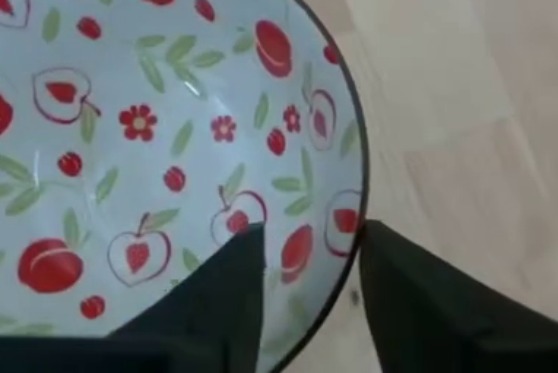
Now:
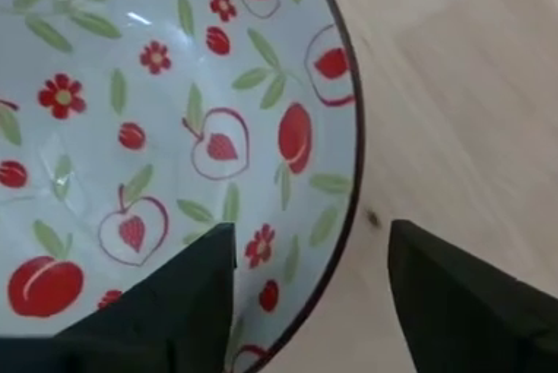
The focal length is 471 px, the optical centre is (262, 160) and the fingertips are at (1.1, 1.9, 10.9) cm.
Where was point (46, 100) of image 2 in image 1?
[124, 119]
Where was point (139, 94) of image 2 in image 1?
[197, 149]
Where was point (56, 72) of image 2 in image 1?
[143, 102]
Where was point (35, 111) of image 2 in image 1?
[112, 124]
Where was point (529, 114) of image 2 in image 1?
[491, 241]
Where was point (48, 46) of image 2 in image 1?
[147, 81]
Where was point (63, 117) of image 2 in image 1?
[131, 138]
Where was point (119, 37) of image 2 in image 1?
[203, 99]
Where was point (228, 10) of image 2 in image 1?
[294, 125]
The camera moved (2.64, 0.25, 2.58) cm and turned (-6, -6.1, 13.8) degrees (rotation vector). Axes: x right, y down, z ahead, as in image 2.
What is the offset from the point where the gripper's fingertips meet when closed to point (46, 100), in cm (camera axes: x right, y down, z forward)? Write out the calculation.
In image 1: (124, 119)
Lens distortion: small
With the camera's turn undone = (124, 119) rotated by (6, 6.1, -13.8) degrees = (164, 99)
Shift in x = 164 - 46 = 118 px
Pixels from centre = 164 - 262 = -98 px
Depth = (focal length * move right - pixels from centre * move ahead) / shift = (471 * 2.64 - (-98) * 2.58) / 118 = (1243.44 - (-252.84)) / 118 = 1496.28 / 118 = 12.7 cm
Right of the camera = (x - centre x) * depth / focal length = (46 - 262) * 12.7 / 471 = -5.8 cm
Down from the camera = (y - centre y) * depth / focal length = (100 - 160) * 12.7 / 471 = -1.6 cm
Offset = (right, down, depth) - fingertips = (-5.8, -1.6, 12.7) - (1.1, 1.9, 10.9) = (-6.9, -3.5, 1.8) cm
Between the fingers? no
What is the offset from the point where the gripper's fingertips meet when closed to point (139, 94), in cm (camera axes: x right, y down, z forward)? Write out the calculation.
In image 1: (197, 149)
Lens distortion: small
With the camera's turn undone = (197, 149) rotated by (6, 6.1, -13.8) degrees = (240, 110)
Shift in x = 240 - 139 = 101 px
Pixels from centre = 240 - 262 = -22 px
Depth = (focal length * move right - pixels from centre * move ahead) / shift = (471 * 2.64 - (-22) * 2.58) / 101 = (1243.44 - (-56.76)) / 101 = 1300.2 / 101 = 12.9 cm
Right of the camera = (x - centre x) * depth / focal length = (139 - 262) * 12.9 / 471 = -3.4 cm
Down from the camera = (y - centre y) * depth / focal length = (94 - 160) * 12.9 / 471 = -1.8 cm
Offset = (right, down, depth) - fingertips = (-3.4, -1.8, 12.9) - (1.1, 1.9, 10.9) = (-4.5, -3.7, 2.0) cm
Between the fingers? no
